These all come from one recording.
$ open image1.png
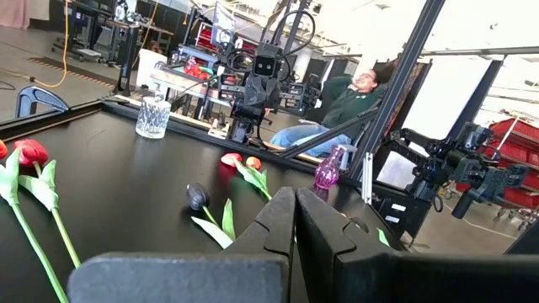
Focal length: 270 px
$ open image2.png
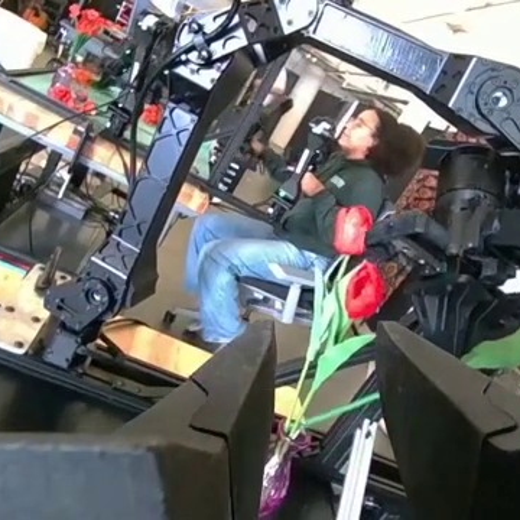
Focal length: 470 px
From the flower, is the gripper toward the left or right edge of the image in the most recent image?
left
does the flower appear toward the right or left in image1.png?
left
